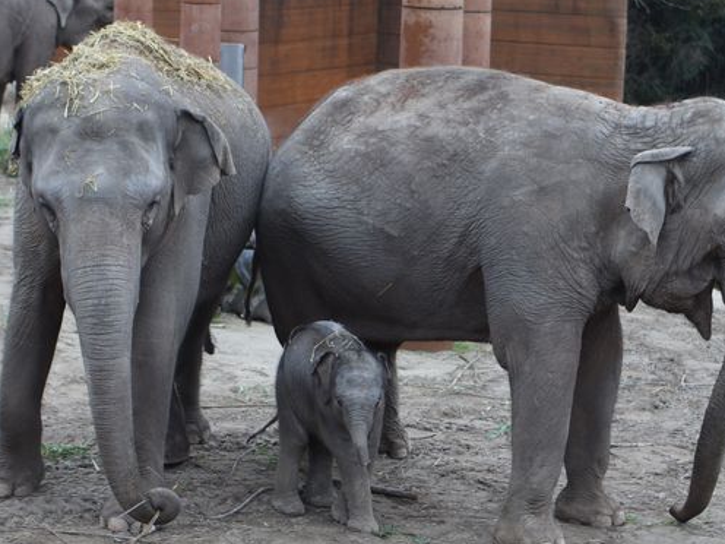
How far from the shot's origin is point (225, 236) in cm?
1413

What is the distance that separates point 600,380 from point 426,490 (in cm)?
107

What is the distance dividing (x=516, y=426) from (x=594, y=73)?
2157cm

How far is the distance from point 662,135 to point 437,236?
1.01m

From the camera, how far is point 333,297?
14.3m

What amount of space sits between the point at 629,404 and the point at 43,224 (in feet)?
20.1

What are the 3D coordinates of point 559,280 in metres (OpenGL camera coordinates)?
(0.71, -0.03, -12.89)

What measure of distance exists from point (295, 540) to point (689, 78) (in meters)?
43.3

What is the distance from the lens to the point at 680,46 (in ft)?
180

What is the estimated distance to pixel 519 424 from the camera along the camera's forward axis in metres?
13.1

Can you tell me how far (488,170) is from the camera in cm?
1317

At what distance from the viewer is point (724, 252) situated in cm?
1289

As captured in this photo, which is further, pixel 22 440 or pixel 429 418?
pixel 429 418

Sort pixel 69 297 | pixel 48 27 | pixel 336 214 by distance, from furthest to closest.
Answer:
pixel 48 27
pixel 336 214
pixel 69 297

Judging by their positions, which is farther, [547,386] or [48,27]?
[48,27]

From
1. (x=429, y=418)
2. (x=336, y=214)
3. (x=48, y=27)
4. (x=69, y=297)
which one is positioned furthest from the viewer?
(x=48, y=27)

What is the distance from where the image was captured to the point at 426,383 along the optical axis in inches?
725

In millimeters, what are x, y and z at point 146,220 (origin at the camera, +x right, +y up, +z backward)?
(-719, 173, -11856)

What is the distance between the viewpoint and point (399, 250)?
13.7 m

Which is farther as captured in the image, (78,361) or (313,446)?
(78,361)

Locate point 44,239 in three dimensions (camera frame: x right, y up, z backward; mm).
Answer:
(-1120, 116, -12527)

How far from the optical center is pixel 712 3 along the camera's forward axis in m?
53.5

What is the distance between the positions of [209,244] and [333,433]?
1.22 metres
